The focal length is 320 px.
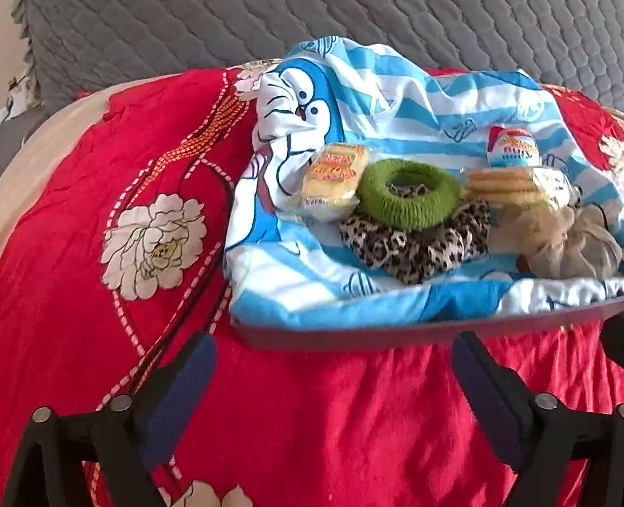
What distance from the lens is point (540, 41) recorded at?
1.272 ft

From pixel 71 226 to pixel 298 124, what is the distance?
20.6 cm

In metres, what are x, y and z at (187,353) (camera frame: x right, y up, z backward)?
(-0.041, -0.032, -0.096)

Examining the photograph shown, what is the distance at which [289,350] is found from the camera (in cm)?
17.9

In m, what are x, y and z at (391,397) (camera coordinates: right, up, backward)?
(0.043, -0.081, -0.163)

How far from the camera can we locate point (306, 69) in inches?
9.29

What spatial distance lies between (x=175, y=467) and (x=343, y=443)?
9.6 centimetres

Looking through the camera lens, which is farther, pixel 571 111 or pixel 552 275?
pixel 571 111

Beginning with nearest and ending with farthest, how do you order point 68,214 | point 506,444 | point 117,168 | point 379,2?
point 506,444 < point 68,214 < point 117,168 < point 379,2

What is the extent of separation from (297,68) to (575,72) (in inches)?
24.61

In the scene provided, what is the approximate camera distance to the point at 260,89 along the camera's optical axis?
23.1 cm

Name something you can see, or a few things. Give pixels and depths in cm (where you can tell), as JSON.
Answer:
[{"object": "clear cracker packet", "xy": [513, 188]}, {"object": "leopard-print scrunchie", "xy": [417, 244], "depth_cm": 18.9}, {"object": "blue-striped cartoon cloth", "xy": [290, 296], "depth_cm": 14.6}, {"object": "yellow wrapped cake", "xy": [332, 182], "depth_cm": 20.3}]

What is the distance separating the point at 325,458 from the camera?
14.4 centimetres

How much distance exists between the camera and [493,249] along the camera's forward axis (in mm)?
208

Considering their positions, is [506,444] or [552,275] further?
[552,275]

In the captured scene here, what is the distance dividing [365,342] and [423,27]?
19.74 inches

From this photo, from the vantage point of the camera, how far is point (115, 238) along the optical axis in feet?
0.694

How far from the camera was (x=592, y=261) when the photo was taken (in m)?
0.147
